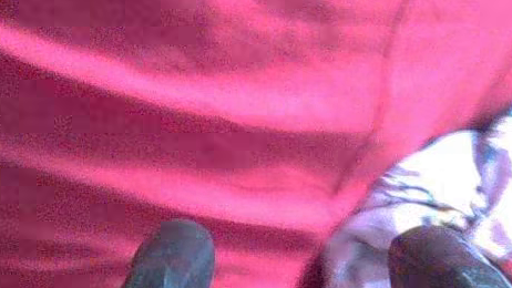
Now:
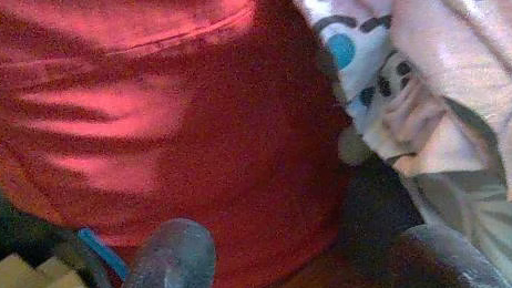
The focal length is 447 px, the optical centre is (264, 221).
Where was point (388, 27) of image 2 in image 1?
out of view
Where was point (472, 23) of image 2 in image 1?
out of view
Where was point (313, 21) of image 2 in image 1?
out of view
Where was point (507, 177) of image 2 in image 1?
out of view
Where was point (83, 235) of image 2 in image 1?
out of view
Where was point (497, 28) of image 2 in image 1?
out of view
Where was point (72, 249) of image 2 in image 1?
out of view
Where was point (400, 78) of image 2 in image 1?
out of view
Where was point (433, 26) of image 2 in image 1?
out of view
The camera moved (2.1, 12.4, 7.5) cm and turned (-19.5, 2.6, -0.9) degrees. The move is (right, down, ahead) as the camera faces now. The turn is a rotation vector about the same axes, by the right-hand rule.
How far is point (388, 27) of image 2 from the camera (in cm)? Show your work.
In image 1: out of view, so can't triangulate
Estimated depth: about 33.8 cm
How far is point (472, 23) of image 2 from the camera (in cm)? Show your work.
In image 1: out of view, so can't triangulate
Estimated depth: about 29.7 cm
